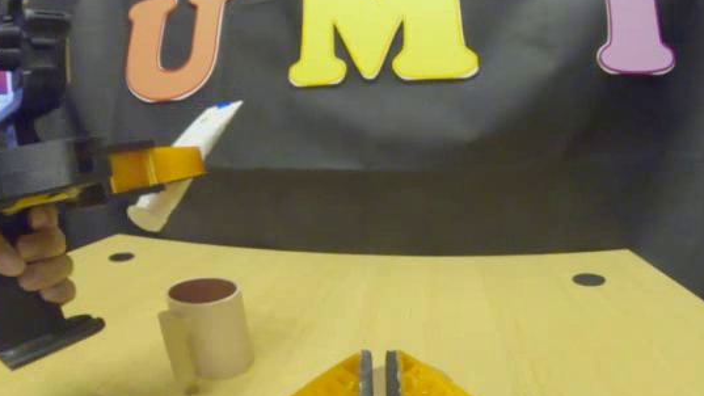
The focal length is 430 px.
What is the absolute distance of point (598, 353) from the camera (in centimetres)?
40.2

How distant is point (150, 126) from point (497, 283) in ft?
2.909

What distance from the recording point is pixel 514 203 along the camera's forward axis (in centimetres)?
76.2

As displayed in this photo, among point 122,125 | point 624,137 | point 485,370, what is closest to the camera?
point 485,370

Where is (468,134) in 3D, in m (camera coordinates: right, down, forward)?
(0.218, -0.134, 0.765)

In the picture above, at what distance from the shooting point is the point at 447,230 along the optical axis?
801 mm

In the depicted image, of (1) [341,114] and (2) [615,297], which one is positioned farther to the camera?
(1) [341,114]

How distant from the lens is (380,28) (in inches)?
30.86

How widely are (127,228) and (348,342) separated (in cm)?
77.8

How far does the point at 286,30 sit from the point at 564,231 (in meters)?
0.742

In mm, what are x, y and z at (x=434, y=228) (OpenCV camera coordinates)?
(159, 69, 807)

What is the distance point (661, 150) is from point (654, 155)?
0.066 feet

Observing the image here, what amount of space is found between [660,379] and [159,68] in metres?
1.184

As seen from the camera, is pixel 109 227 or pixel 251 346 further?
pixel 109 227

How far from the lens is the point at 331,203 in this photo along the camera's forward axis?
0.848 metres

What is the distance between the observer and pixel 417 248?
822mm

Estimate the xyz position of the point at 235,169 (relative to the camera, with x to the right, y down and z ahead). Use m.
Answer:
(-0.254, -0.067, 0.897)

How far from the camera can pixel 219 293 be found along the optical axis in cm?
44.2

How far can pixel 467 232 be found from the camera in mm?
793

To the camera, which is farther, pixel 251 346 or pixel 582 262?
pixel 582 262

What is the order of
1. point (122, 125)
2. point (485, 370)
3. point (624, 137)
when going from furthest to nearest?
point (122, 125), point (624, 137), point (485, 370)

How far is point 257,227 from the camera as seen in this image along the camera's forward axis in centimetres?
89.9

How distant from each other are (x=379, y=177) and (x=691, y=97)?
0.682 meters
